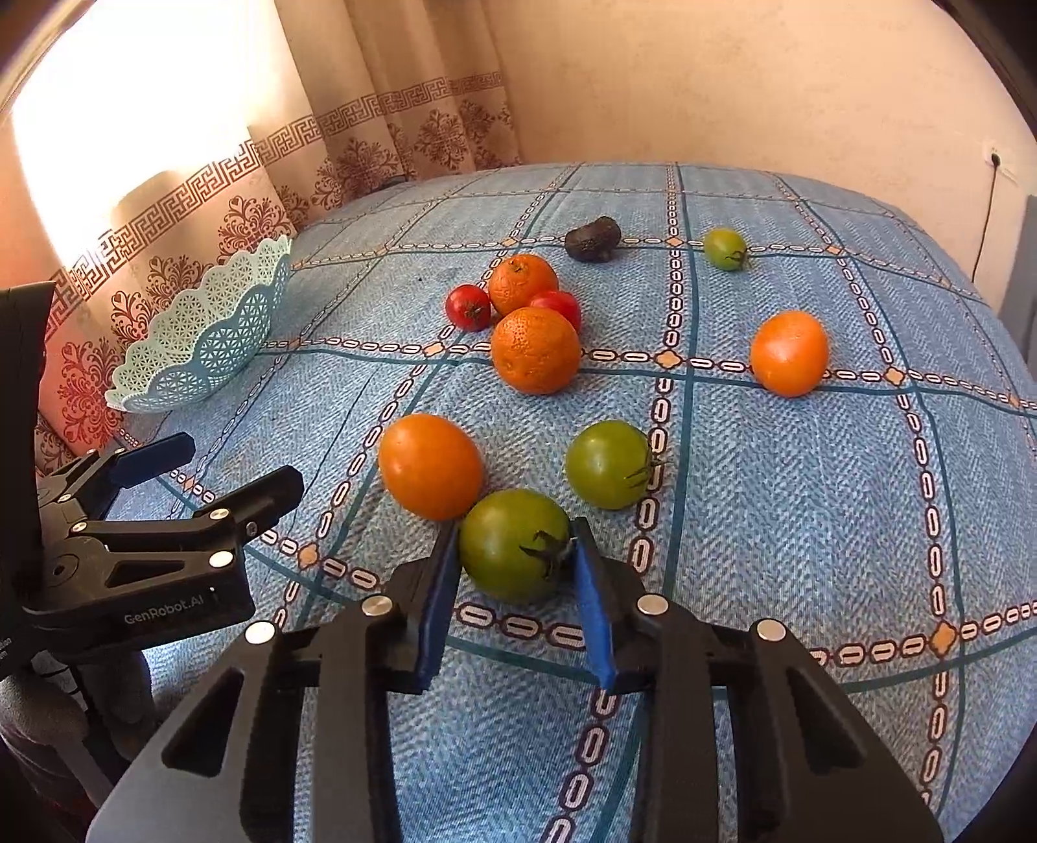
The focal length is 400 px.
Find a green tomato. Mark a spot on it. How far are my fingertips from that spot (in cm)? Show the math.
Where the fingertips would meet: pixel (518, 538), depth ~ 12.9 cm
Green tomato: pixel (512, 543), depth ~ 10.5 cm
Forward = object depth - fingertip depth = 10.5 - 12.9 = -2.4 cm
Right of the fingertips ~ -0.2 cm
Down from the fingertips ~ -0.6 cm
Distance = sqrt(forward**2 + right**2 + down**2) = sqrt((-2.4)**2 + (-0.2)**2 + (-0.6)**2) = 2.5 cm
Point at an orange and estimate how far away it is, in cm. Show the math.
Position in the image: (430, 463)
Edges: (396, 500), (464, 433)
Size in the image = sqrt((464 - 396)**2 + (500 - 433)**2) = 95 px
Physical size ~ 3.3 cm
Depth = focal length * physical size / size in the image = 400 * 3.3 / 95 = 13.9 cm
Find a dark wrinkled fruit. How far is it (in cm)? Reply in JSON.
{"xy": [588, 244], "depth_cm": 23.0}
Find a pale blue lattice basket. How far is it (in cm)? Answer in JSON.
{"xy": [210, 332], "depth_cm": 18.9}
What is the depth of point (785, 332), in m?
0.133
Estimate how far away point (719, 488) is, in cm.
12.9
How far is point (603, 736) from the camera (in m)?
0.086
